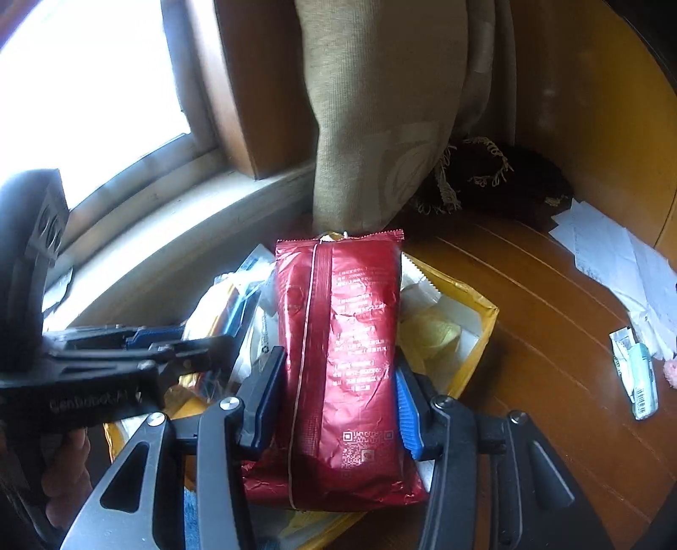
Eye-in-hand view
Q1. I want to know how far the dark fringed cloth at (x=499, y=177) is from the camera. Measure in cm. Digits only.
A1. 30.7

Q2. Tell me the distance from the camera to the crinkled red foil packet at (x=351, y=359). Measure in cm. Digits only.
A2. 10.7

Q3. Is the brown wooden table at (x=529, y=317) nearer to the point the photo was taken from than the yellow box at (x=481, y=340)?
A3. no

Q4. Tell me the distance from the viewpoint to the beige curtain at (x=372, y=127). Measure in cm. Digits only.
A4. 18.6

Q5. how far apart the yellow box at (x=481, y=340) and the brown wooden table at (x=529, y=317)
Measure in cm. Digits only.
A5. 10.3

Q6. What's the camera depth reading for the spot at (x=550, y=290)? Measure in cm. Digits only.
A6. 21.5

